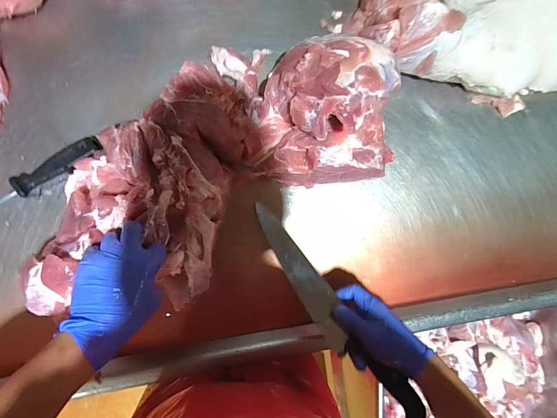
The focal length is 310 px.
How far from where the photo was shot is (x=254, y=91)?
495mm

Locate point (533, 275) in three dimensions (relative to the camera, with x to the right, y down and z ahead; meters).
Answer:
(0.471, 0.123, 0.576)

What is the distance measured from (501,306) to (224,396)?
0.472 meters

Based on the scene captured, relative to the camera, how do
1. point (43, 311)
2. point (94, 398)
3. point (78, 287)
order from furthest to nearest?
point (94, 398) → point (43, 311) → point (78, 287)

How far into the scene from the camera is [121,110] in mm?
476

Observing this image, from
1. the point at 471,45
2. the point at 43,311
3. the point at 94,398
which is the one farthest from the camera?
the point at 94,398

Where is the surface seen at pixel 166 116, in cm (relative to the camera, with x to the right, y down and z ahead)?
(-15.2, -12.6, 42.4)

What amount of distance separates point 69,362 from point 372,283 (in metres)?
0.430

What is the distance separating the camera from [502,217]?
0.567m

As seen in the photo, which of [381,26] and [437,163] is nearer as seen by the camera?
[381,26]

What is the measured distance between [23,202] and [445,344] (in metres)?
1.029

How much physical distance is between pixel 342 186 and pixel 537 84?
0.388 meters

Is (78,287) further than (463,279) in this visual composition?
No

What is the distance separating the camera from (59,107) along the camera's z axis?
1.520ft

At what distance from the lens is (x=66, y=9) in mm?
484

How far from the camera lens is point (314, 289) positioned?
17.83 inches

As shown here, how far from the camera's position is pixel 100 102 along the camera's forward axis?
473 millimetres

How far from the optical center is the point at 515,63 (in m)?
0.494

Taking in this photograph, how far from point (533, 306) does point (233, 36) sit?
27.23 inches

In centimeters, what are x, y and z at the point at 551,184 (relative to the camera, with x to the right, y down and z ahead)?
(51.0, -4.5, 58.2)

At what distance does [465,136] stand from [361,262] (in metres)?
0.295

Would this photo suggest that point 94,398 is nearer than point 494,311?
No

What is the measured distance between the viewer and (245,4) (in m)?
0.514
